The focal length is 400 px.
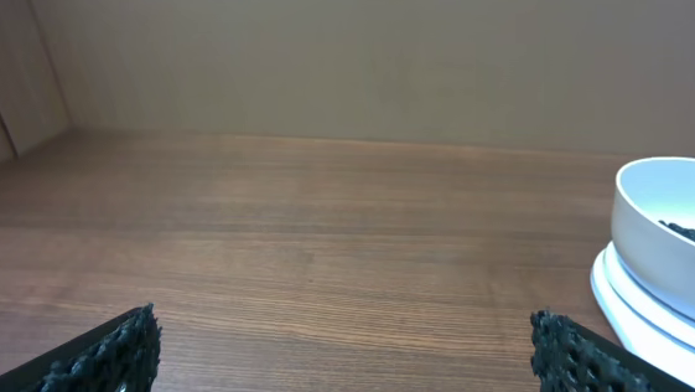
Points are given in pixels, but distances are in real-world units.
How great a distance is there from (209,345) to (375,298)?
13.2cm

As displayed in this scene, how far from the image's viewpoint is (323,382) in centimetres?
27.0

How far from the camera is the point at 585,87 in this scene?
548mm

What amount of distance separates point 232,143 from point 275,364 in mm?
398

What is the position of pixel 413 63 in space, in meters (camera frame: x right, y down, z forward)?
(0.092, -0.185, 0.558)

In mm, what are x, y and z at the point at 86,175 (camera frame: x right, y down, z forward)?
(-332, -26, 513)

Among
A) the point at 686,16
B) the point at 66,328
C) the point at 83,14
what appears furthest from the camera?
the point at 83,14

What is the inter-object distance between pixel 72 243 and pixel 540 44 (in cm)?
59.7

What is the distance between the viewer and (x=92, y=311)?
1.055 ft

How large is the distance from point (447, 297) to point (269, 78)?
41.1 centimetres

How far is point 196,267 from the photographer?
1.202 ft

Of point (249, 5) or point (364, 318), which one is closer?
point (364, 318)

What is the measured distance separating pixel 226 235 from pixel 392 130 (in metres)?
0.31

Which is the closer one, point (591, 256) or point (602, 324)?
point (602, 324)

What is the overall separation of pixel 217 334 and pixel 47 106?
0.53 m

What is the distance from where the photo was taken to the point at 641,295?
28.5 cm

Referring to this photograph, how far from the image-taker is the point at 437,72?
22.06 inches

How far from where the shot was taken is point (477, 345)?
0.972ft

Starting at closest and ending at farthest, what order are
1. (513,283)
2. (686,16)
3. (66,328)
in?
(66,328) < (513,283) < (686,16)

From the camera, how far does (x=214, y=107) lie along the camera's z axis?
2.041 feet

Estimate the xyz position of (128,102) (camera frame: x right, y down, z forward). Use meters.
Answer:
(-0.344, -0.147, 0.632)

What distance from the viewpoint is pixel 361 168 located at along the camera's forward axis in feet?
1.76

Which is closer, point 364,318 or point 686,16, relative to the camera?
point 364,318
